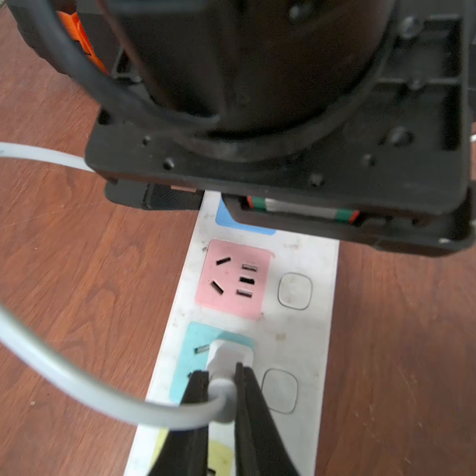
the white plug relative offset (hand frame) (cm; count right and up and forward as positive) ... -0.3, +0.8, +0.4
the power strip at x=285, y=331 left-right relation to gripper ... right
remaining TCP advance to the power strip (cm) ... 3.1
